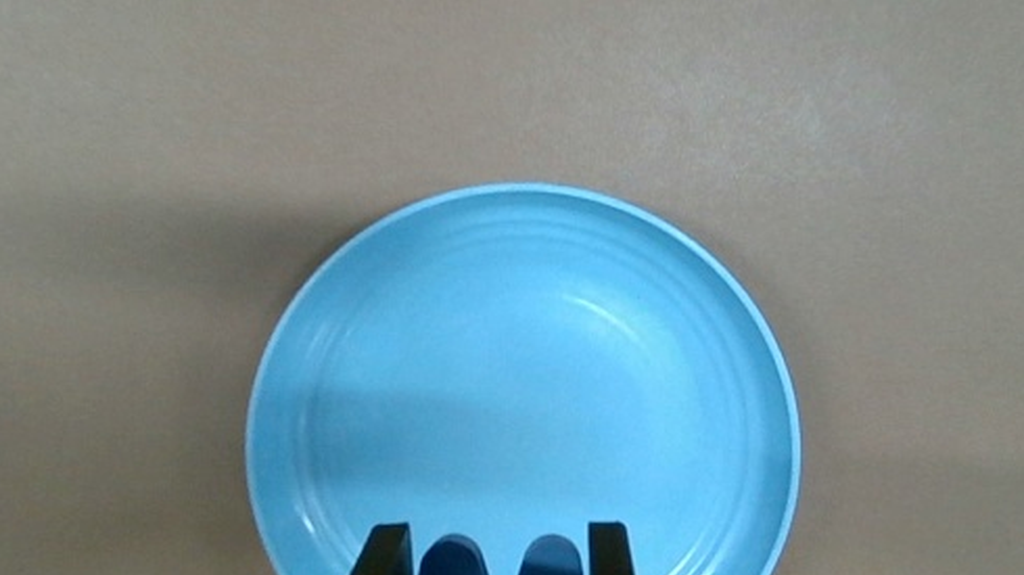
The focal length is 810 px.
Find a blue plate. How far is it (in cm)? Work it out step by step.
Position in the image: (517, 364)
Opposite edges: (255, 383), (797, 417)
Size in the image = √((797 − 255)² + (417 − 383)²) = 543 px
Actual size ≈ 19.1 cm
Distance = focal length × actual size / size in the image = 810 × 19.1 / 543 = 28.5 cm
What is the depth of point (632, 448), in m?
0.305
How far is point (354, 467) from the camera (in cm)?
30.4
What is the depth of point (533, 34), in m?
0.294
